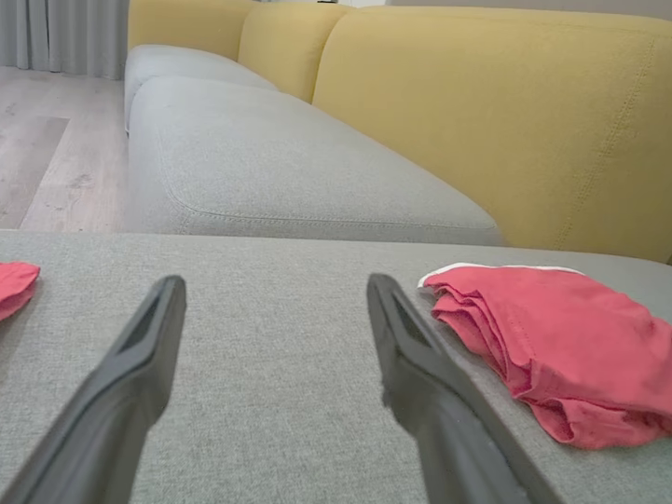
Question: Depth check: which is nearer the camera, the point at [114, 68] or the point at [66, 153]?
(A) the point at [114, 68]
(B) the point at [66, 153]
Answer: B

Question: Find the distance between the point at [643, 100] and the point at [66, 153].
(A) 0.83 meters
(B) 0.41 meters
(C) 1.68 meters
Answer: C

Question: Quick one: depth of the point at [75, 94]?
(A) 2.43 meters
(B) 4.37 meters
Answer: A

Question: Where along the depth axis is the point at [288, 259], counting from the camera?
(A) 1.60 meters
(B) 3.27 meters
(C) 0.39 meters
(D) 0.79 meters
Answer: C

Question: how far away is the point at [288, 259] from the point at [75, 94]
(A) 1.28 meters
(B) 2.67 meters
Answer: B

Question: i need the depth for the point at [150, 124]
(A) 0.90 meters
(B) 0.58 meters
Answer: A

